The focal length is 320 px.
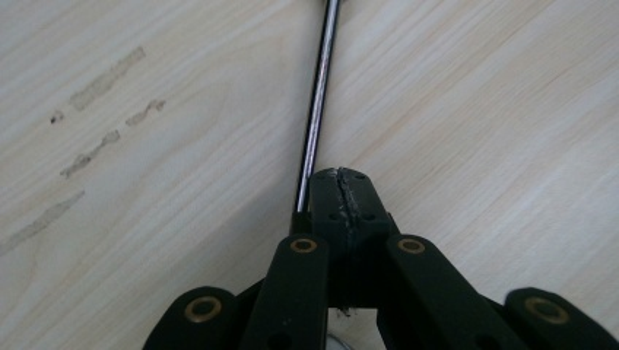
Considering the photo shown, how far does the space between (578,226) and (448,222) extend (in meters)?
0.049

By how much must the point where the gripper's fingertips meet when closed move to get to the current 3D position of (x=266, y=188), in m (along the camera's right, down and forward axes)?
(-0.027, -0.002, 0.016)

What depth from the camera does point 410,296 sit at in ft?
0.194

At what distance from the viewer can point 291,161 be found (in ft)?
0.429

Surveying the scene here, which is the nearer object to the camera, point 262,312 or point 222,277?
point 262,312

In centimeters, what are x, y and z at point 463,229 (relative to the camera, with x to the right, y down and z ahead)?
(6.0, 2.1, 12.3)

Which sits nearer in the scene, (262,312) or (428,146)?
(262,312)

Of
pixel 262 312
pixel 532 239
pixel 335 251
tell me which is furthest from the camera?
pixel 532 239

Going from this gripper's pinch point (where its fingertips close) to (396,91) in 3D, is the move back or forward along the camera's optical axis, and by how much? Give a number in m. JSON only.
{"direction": "forward", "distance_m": 0.020}

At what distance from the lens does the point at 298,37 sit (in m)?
0.140

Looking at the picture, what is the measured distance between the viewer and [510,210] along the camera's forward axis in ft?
0.406

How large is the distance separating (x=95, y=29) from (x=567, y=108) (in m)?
0.212

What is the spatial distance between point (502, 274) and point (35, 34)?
9.14 inches

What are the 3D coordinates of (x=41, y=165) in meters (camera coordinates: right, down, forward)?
(-0.115, -0.004, 0.135)

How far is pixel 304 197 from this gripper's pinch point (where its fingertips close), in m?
0.016

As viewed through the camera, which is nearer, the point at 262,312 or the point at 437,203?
the point at 262,312

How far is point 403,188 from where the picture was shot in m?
0.127

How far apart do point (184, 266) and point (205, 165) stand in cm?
4.1

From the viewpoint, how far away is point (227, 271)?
12.5 cm

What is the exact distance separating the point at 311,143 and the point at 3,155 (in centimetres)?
13.4

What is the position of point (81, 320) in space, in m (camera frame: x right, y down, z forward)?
(-0.090, 0.057, 0.123)

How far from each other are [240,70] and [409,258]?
0.108 m

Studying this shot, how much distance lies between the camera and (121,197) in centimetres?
13.1

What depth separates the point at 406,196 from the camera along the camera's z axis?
126mm

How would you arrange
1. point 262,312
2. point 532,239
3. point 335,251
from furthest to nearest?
point 532,239 > point 335,251 > point 262,312

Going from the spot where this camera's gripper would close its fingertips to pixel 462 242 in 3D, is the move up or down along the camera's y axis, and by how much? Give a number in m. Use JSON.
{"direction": "down", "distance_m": 0.019}

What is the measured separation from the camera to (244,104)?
5.34 inches
